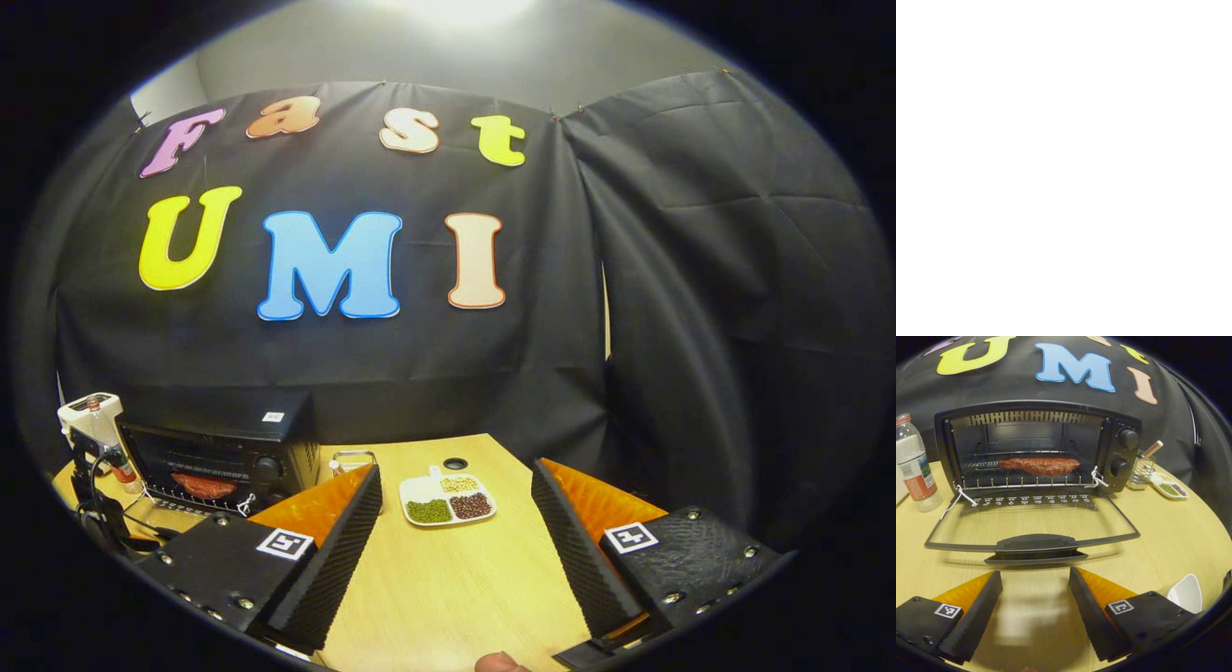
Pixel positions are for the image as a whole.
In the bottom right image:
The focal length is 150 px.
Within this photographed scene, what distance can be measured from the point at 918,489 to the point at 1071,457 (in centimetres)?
35.4

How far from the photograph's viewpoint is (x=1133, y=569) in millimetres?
189

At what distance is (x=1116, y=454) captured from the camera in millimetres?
258

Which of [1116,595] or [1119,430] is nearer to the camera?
[1116,595]

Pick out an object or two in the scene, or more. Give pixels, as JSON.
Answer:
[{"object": "glass oven door", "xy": [1030, 522]}, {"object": "wire holder", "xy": [1142, 468]}, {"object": "black electric oven", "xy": [1037, 448]}, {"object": "wire rack", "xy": [1020, 478]}]

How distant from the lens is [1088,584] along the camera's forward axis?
0.113m

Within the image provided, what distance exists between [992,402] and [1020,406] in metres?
0.041

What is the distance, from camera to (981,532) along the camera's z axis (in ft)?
0.671

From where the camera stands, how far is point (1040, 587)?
0.496ft

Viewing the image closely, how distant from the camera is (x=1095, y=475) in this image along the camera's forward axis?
286mm

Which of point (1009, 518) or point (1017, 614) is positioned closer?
point (1017, 614)

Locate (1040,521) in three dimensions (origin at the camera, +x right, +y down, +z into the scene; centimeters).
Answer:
(-4.0, 3.4, 24.7)

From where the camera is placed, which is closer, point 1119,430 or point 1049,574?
point 1049,574

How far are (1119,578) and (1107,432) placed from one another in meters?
0.262

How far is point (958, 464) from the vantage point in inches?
8.32

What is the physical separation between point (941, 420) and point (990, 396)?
0.292 feet

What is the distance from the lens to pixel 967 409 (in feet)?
0.456

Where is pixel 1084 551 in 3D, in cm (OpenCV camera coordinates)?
(3.2, 7.8, 20.8)
